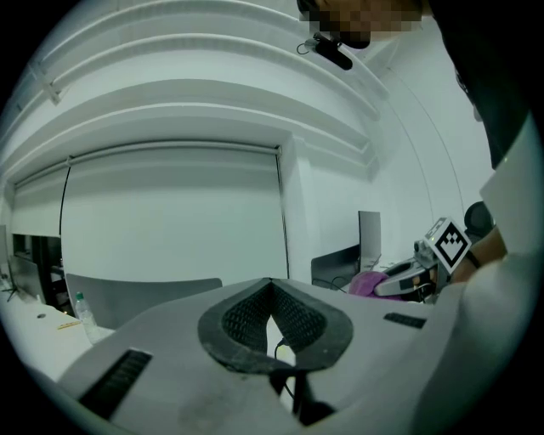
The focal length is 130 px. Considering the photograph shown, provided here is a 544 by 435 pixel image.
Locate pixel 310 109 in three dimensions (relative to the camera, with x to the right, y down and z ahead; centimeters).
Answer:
(29.6, -79.9, 76.5)

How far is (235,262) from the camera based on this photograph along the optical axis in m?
0.73

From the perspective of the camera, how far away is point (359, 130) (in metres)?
1.02

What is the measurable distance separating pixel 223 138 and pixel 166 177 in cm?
43.9

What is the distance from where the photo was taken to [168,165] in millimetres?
632

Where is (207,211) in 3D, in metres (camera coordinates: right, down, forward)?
(-0.367, -0.026, 0.703)

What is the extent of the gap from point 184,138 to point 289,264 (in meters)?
1.11

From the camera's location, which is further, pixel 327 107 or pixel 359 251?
pixel 327 107

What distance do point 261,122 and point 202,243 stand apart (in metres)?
0.80

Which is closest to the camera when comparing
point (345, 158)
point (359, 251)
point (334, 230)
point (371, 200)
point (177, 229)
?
point (359, 251)

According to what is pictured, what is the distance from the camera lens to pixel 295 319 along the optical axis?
72mm

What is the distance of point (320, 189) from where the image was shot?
81.8cm

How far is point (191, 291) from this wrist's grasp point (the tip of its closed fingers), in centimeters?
46.1

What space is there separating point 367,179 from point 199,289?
5.353 ft

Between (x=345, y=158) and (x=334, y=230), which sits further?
(x=345, y=158)

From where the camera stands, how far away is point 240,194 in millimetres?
791

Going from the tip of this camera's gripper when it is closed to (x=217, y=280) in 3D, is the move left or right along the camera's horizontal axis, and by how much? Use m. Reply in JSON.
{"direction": "left", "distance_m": 0.209}

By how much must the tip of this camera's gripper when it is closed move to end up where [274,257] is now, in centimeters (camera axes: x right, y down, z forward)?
(2.0, 22.4, 72.0)

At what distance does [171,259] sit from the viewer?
23.13 inches

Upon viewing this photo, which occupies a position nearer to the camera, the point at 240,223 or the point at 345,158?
the point at 240,223

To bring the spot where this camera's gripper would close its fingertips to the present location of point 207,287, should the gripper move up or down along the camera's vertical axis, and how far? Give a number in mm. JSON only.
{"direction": "down", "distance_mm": 211}

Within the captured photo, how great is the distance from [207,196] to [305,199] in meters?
0.57

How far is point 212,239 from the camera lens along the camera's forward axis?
69.6 centimetres

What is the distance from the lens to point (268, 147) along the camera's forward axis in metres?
0.90

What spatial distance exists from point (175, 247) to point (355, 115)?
204.8cm

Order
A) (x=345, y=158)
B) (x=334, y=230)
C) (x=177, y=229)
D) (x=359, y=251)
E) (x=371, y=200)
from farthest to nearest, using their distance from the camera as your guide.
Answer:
(x=371, y=200) > (x=345, y=158) > (x=334, y=230) > (x=177, y=229) > (x=359, y=251)

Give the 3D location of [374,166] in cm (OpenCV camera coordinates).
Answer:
(112.7, -54.9, 111.8)
